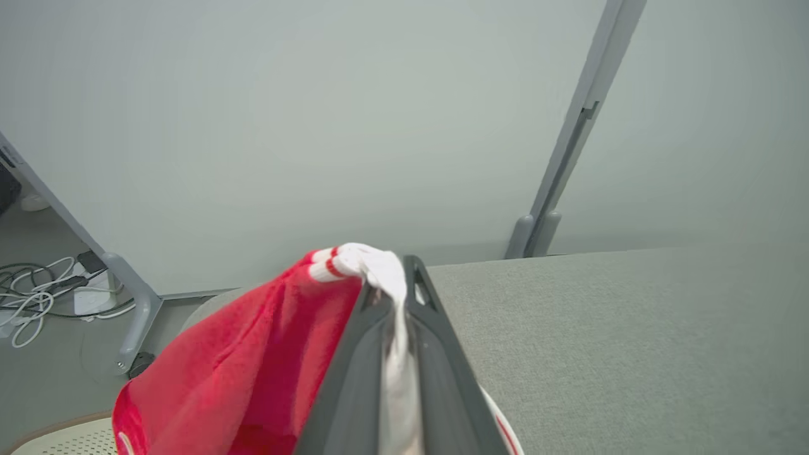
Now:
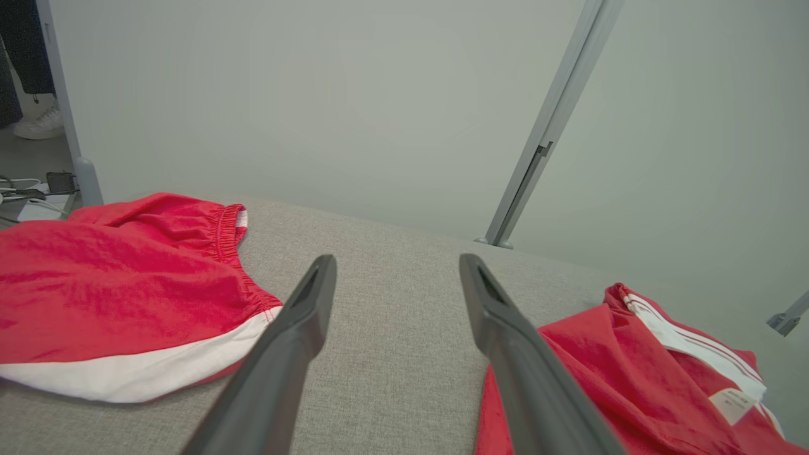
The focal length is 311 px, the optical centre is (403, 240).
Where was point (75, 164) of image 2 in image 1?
[101, 257]
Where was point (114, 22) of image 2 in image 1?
[69, 122]
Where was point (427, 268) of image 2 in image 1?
[511, 352]
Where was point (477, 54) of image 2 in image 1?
[496, 25]
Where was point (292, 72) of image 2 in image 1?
[282, 114]
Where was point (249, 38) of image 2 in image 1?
[221, 93]
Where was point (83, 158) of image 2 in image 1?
[109, 253]
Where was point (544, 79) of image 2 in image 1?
[584, 30]
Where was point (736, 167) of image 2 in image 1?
out of view
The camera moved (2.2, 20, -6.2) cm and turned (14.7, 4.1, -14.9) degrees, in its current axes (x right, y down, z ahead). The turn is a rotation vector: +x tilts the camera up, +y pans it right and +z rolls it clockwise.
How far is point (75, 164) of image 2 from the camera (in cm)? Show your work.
Same point in image 1: (101, 257)
Lens distortion: too large to triangulate
Depth ≈ 66.2 cm
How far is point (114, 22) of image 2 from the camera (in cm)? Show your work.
Same point in image 1: (69, 122)
Lens distortion: too large to triangulate
Depth ≈ 53.2 cm
